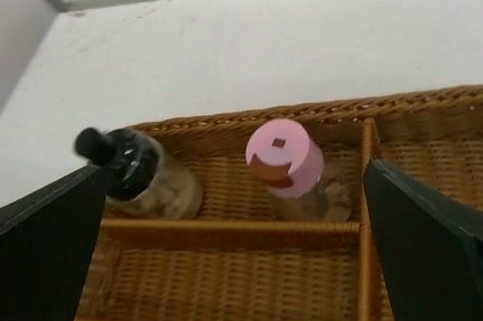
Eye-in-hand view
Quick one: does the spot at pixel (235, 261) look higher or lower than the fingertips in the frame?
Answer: In the frame, the spot at pixel (235, 261) appears lower than the fingertips.
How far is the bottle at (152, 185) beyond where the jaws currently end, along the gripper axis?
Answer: The bottle at (152, 185) is 11.5 cm ahead.
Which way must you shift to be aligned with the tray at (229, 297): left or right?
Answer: Left!
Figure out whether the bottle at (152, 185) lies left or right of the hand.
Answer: Left, no doubt.
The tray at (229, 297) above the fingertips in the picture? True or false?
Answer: False.
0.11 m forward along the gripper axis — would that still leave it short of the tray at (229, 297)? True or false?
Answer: false
